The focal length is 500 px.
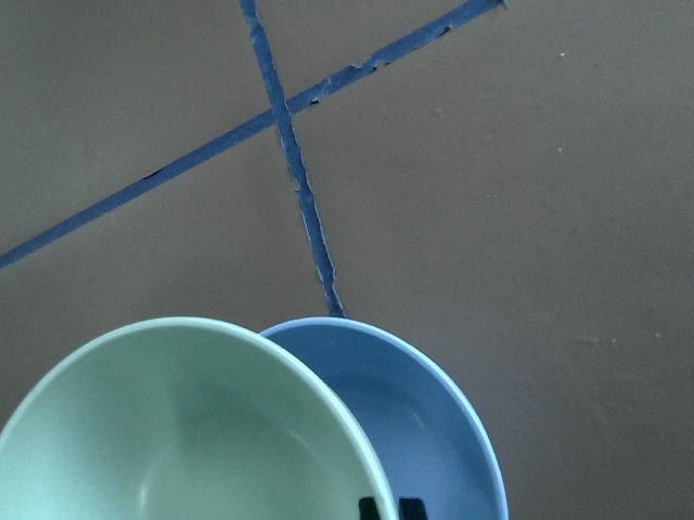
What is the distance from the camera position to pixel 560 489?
0.210 metres

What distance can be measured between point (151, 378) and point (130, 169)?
182 millimetres

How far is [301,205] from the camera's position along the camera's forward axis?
27.2cm

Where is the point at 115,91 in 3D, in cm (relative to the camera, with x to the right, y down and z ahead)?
(-15.6, -11.2, 33.6)

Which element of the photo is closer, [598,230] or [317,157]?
[598,230]

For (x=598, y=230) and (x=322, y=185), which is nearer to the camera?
(x=598, y=230)

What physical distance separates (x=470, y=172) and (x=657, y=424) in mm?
131

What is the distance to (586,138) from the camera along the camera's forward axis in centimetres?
21.9

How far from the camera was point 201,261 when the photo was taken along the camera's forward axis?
0.967 feet

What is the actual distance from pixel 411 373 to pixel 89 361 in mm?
133

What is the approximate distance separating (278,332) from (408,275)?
68 mm

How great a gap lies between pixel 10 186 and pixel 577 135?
38.1cm

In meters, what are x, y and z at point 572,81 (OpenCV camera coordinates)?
(0.099, -0.079, 0.223)

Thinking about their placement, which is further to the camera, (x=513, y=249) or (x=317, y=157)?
(x=317, y=157)

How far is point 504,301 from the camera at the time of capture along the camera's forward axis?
0.742 feet

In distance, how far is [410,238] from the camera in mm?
246

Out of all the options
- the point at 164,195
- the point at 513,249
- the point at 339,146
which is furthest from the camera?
the point at 164,195

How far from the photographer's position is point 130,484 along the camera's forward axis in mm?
195

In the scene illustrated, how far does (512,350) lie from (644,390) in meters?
0.053

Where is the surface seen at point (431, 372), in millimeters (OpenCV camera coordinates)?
(37, 51, 224)

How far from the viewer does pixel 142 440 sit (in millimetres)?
195

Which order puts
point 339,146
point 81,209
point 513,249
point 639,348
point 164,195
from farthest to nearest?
1. point 81,209
2. point 164,195
3. point 339,146
4. point 513,249
5. point 639,348

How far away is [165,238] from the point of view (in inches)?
12.09
